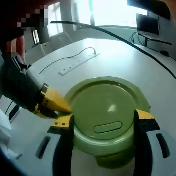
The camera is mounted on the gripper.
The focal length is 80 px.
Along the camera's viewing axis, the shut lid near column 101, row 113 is 0.12 meters out.
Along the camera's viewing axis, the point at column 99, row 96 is 0.15 meters out.
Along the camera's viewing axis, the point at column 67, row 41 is 1.20 meters out.
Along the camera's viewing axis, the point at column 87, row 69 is 0.36 meters out.
